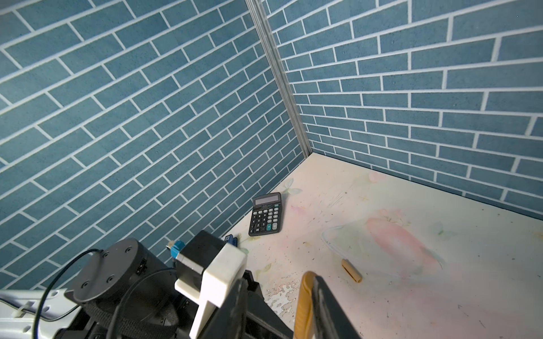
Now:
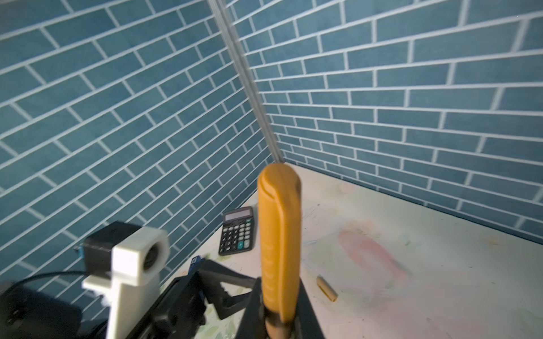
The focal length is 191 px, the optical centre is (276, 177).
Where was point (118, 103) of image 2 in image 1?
[168, 95]
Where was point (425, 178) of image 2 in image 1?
[464, 166]
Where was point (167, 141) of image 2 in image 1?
[206, 129]
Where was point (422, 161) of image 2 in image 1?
[460, 147]
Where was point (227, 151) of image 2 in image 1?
[258, 140]
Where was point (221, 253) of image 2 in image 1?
[250, 234]
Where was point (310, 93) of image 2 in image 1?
[340, 81]
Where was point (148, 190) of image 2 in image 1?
[190, 173]
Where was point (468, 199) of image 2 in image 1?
[514, 188]
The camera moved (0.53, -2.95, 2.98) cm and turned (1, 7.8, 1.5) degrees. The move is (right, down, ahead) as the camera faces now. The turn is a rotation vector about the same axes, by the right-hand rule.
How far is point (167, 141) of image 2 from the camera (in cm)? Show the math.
Match in image 1: (206, 129)
Lens distortion: small
Corrected for the turn = (206, 129) rotated by (-1, -7.8, -1.5) degrees = (174, 132)
Parallax in y = 132 - 141 = -9 px, too small to triangulate
Depth ~ 57.4 cm
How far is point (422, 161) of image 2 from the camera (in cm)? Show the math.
Match in image 1: (460, 147)
Lens distortion: small
Corrected for the turn = (460, 147) rotated by (-1, -7.8, -1.5) degrees = (414, 150)
Parallax in y = 150 - 161 = -11 px
Pixels from centre = 150 - 177 = -27 px
Depth = (focal length * move down - pixels from centre * move ahead) / parallax = (191 * (-2.95) - (-27) * 2.98) / (-11) = (-563.45 - (-80.46)) / (-11) = -482.99 / (-11) = 43.9 cm
